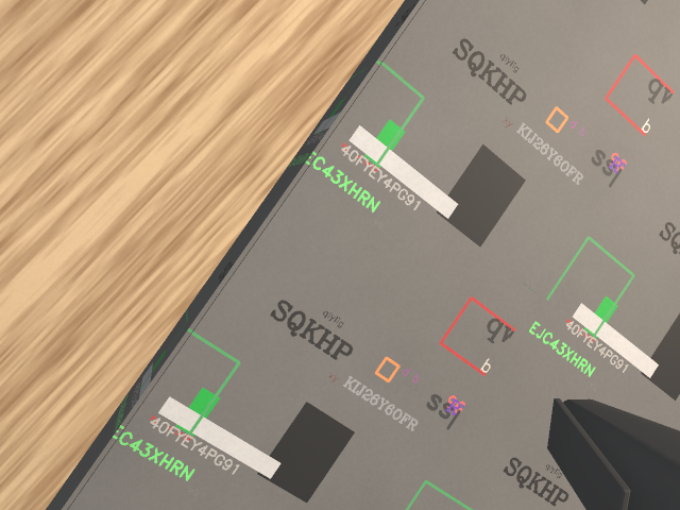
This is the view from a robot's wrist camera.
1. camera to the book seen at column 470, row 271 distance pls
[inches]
5.4
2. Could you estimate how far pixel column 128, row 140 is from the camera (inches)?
5.3
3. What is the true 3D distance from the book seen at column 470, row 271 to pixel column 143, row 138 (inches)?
3.2
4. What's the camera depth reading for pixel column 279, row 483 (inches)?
5.1
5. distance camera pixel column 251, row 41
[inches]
5.5
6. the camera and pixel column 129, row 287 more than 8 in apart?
no
